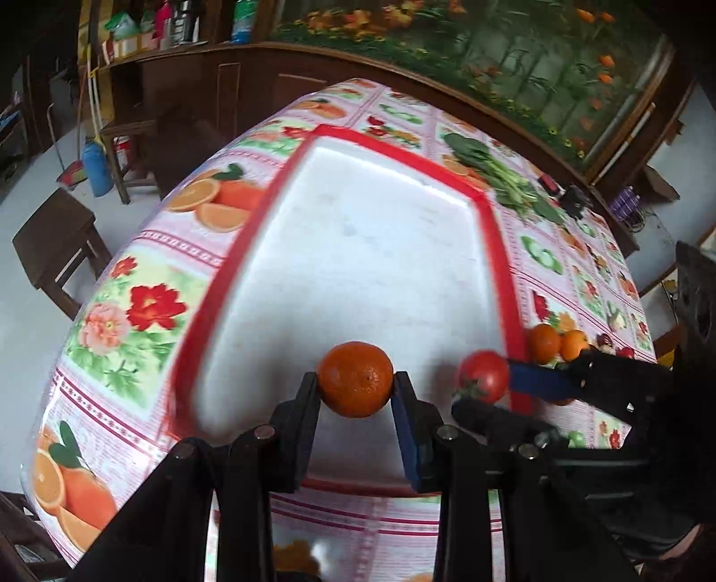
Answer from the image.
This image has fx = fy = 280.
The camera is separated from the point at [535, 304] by 246 mm.
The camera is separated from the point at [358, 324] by 174 mm.
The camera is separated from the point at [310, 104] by 320 mm.
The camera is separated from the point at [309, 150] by 241 mm.
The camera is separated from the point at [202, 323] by 125 mm.
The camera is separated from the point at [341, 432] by 139 mm.
